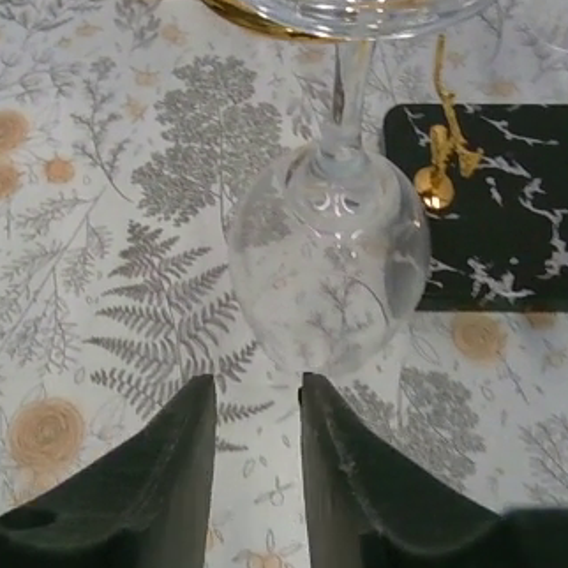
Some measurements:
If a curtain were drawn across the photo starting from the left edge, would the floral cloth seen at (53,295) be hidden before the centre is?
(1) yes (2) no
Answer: 1
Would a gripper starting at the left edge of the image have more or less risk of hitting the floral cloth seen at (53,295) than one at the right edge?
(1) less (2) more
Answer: 2
